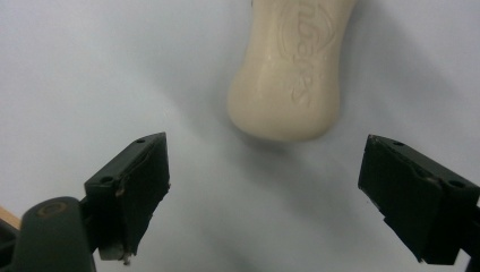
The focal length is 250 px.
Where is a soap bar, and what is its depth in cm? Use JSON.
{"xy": [284, 95], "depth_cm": 10.1}
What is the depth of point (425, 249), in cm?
6.5
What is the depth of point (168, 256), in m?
0.162
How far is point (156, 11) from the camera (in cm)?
12.3
